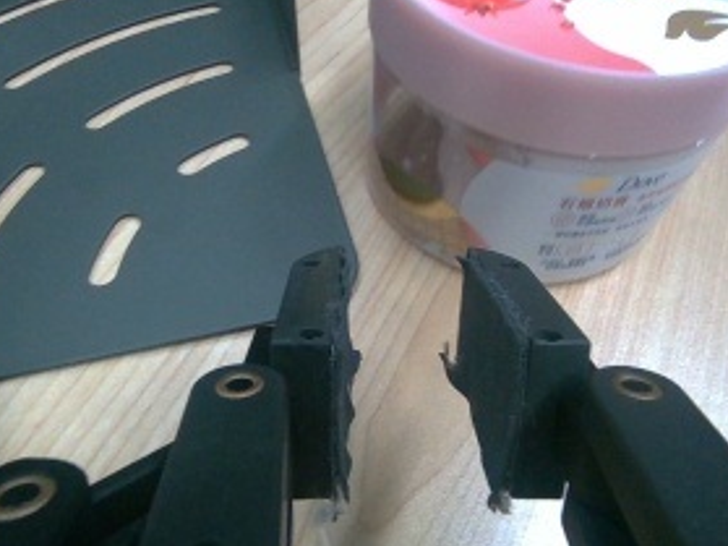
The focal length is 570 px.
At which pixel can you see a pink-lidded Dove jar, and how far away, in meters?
[585,84], 0.105 meters

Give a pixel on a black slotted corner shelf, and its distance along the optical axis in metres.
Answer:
(63, 163), 0.180 metres

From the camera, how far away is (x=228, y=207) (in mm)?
171

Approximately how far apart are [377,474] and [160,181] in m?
0.11

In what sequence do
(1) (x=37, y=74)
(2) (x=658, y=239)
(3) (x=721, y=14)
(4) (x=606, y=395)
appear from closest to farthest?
(4) (x=606, y=395) < (3) (x=721, y=14) < (2) (x=658, y=239) < (1) (x=37, y=74)

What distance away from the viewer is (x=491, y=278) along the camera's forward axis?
9.1cm

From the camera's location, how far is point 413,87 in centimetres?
12.6

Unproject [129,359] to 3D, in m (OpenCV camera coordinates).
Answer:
(-0.060, 0.022, 0.143)

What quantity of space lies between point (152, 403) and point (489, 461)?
0.09m

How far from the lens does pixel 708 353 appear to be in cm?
15.1

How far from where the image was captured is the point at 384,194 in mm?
166

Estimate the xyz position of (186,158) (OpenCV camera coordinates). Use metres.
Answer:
(-0.058, -0.037, 0.184)

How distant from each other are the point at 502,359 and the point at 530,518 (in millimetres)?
64

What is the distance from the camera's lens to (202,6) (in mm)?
233

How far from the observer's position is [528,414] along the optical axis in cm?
7.6

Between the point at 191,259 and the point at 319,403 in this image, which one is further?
the point at 191,259

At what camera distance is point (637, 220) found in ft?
0.47

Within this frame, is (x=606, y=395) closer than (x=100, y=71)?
Yes

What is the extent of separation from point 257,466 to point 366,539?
75mm
